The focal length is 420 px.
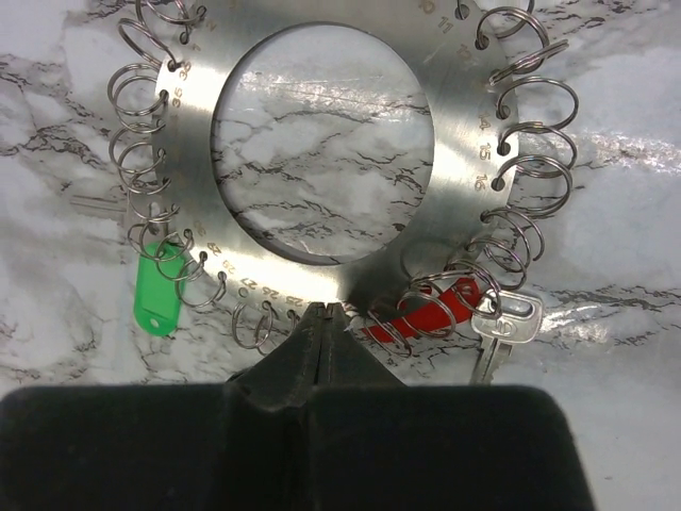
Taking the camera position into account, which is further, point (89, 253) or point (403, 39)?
point (89, 253)

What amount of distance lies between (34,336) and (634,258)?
28.5 centimetres

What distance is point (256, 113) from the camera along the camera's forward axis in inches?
6.30

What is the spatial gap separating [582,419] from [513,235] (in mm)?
78

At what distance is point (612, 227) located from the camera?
5.45 inches

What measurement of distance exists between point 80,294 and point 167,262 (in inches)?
2.44

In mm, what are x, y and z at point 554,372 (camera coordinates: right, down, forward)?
(80, 43, 157)

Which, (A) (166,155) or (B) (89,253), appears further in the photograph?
(B) (89,253)

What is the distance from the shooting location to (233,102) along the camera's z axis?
16.1 cm

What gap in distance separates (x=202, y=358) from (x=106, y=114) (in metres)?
0.117

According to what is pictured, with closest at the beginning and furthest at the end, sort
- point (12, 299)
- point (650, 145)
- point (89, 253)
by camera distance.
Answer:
1. point (650, 145)
2. point (89, 253)
3. point (12, 299)

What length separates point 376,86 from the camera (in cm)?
14.6

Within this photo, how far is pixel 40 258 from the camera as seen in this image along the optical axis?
0.688 feet

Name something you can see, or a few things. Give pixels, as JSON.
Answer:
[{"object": "keyring", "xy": [460, 181]}]

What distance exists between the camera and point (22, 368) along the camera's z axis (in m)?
0.236

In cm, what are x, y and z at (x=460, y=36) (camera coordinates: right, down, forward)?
(3.8, -7.1, 13.4)

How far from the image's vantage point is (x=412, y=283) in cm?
15.6

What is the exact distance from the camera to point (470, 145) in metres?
0.141
